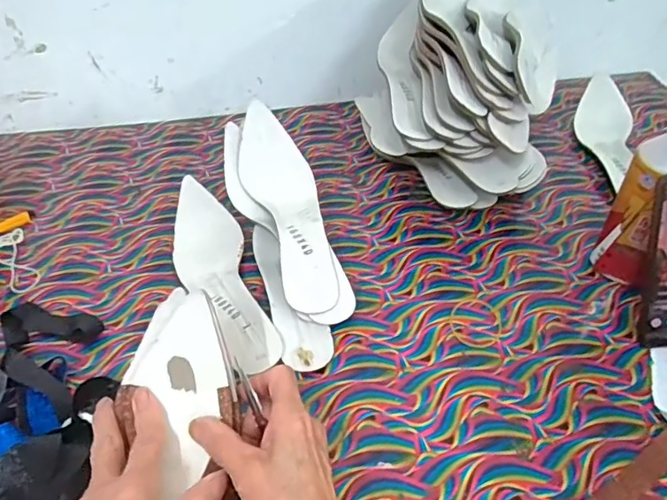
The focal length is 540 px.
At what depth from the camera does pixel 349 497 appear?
426 mm

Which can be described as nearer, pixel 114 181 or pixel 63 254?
pixel 63 254

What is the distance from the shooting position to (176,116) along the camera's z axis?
83.9 centimetres

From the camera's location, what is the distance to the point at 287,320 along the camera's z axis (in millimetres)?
523

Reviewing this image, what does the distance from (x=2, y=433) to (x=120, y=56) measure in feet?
1.80

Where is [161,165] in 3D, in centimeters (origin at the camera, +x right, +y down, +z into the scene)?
(-24.0, -11.8, 75.4)

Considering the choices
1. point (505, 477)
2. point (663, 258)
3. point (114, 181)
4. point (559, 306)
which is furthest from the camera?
point (114, 181)

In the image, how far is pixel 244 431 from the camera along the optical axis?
15.40 inches

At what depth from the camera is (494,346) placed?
524 millimetres

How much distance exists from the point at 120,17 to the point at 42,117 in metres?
0.21

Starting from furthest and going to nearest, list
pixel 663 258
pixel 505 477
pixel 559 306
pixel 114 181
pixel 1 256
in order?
pixel 114 181
pixel 1 256
pixel 559 306
pixel 663 258
pixel 505 477

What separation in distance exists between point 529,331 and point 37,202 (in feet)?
2.03

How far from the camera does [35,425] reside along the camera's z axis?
463mm

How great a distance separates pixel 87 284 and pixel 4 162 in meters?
0.31

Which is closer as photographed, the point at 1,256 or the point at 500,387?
the point at 500,387

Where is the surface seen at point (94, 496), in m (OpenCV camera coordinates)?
(-0.141, 0.146, 0.318)

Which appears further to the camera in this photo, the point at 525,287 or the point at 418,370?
the point at 525,287

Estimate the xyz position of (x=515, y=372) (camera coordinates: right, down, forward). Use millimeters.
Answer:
(168, 113, 500)

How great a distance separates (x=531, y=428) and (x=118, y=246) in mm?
483

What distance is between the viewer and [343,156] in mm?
760

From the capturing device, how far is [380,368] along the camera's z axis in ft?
1.66

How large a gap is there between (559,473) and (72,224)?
0.60 meters

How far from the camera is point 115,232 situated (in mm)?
659
